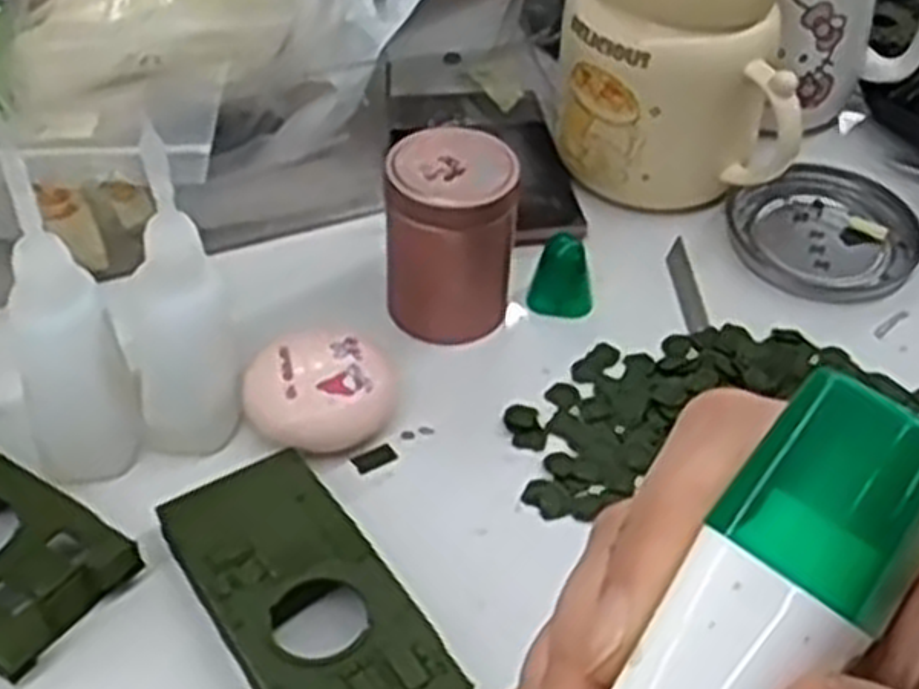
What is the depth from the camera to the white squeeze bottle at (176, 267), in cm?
35.4
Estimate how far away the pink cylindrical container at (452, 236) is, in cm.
42.3
